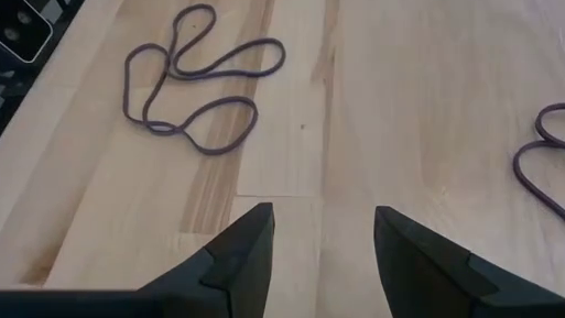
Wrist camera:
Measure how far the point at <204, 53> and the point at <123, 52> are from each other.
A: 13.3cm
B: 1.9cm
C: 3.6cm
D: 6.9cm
D
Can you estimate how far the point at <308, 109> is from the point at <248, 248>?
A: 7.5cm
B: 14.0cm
B
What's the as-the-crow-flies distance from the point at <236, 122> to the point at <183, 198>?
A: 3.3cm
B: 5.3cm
B
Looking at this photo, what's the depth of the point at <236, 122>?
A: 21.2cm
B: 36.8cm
A
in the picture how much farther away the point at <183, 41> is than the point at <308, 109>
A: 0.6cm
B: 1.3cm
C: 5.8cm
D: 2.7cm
C
